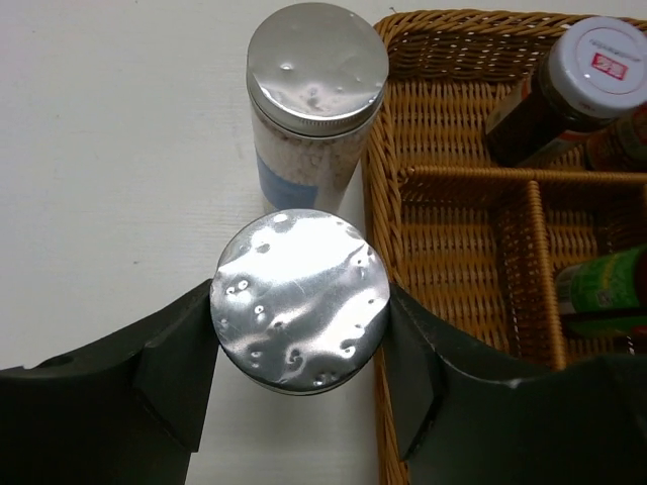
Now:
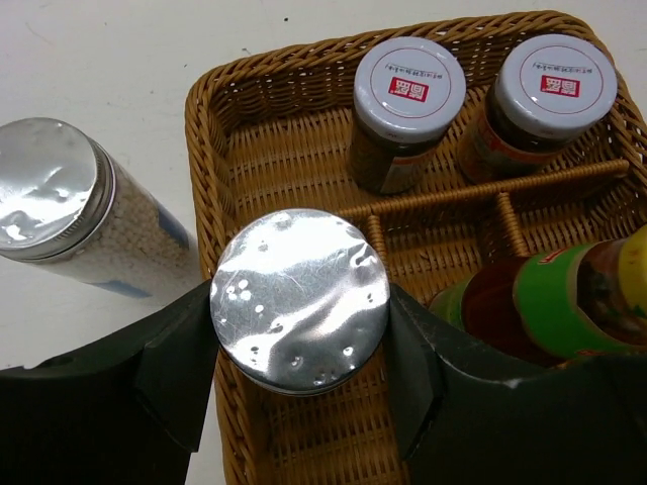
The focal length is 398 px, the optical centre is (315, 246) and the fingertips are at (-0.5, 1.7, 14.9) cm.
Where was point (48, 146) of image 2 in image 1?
[340, 31]
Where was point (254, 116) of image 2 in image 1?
[405, 72]
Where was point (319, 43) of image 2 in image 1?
[495, 13]
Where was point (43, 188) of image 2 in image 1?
[341, 69]
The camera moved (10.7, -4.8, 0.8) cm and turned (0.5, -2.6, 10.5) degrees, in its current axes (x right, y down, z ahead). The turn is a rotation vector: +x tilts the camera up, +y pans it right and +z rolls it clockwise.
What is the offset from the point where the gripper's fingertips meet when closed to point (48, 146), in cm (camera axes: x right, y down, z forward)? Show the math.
Same point in image 1: (340, 31)
Lens distortion: small
Without the rotation = (340, 31) rotated by (-0.5, 2.6, -10.5) degrees = (319, 33)
Shift in x = 319 - 48 = 271 px
Pixels from centre = 319 - 315 = 4 px
Depth = (focal length * move right - pixels from centre * move ahead) / shift = (398 * 10.7 - 4 * 0.8) / 271 = (4258.6 - 3.2) / 271 = 4255.4 / 271 = 15.7 cm
Right of the camera ~ -10.7 cm
Down from the camera ~ -4.0 cm
Offset = (right, down, depth) - fingertips = (-10.7, -4.0, 15.7) - (-0.5, 1.7, 14.9) = (-10.2, -5.7, 0.8) cm
Between the fingers? no
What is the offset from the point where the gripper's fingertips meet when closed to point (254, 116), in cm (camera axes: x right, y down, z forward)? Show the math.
Same point in image 1: (405, 72)
Lens distortion: small
Without the rotation = (405, 72) rotated by (-0.5, 2.6, -10.5) degrees = (390, 59)
Shift in x = 390 - 254 = 136 px
Pixels from centre = 390 - 315 = 75 px
Depth = (focal length * move right - pixels from centre * move ahead) / shift = (398 * 10.7 - 75 * 0.8) / 136 = (4258.6 - 60) / 136 = 4198.6 / 136 = 30.9 cm
Right of the camera = (x - centre x) * depth / focal length = (254 - 315) * 30.9 / 398 = -4.7 cm
Down from the camera = (y - centre y) * depth / focal length = (116 - 246) * 30.9 / 398 = -10.1 cm
Offset = (right, down, depth) - fingertips = (-4.7, -10.1, 30.9) - (-0.5, 1.7, 14.9) = (-4.2, -11.8, 16.0) cm
Between the fingers? no
